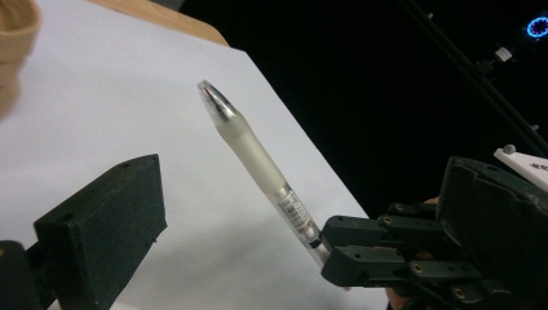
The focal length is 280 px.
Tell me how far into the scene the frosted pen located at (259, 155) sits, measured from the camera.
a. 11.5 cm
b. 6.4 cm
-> a
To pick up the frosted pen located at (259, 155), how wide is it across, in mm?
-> 12 mm
